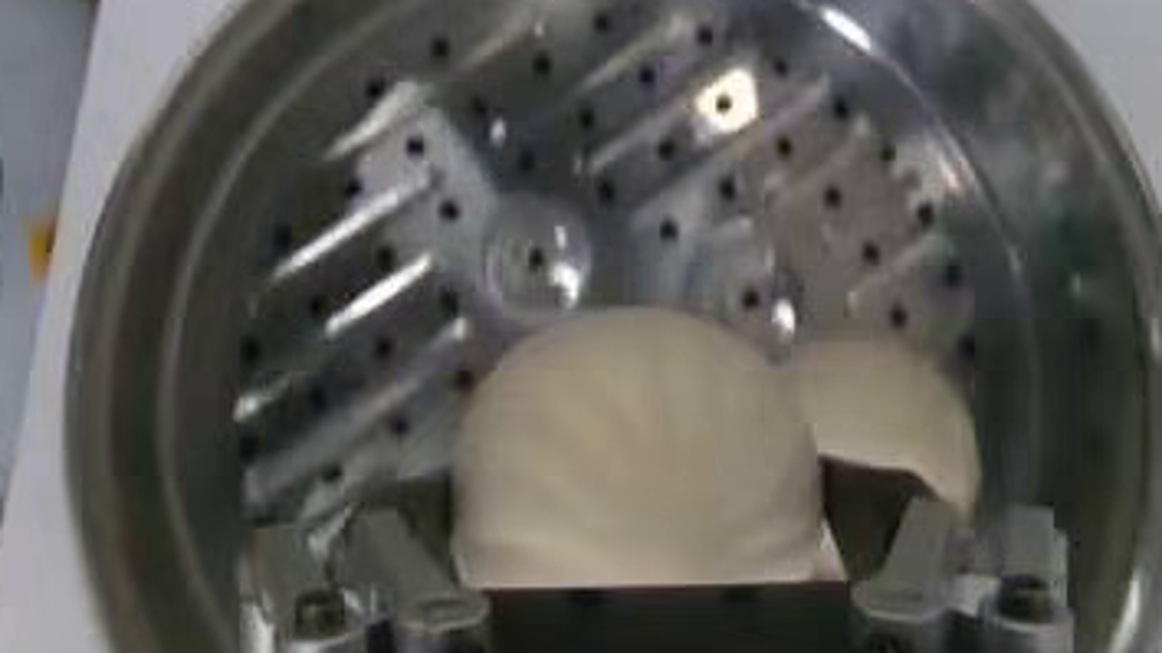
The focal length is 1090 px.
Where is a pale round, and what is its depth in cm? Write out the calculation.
Pixel: (887, 415)
Opposite edges: (789, 368), (976, 449)
Apparent size = √((976 - 789)² + (449 - 368)²) = 204 px
Physical size ≈ 6.0 cm
Depth = focal length · physical size / apparent size = 1090 · 6.0 / 204 = 32.1 cm
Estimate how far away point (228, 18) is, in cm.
27.4
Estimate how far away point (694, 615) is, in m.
0.16
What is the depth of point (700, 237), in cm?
35.9
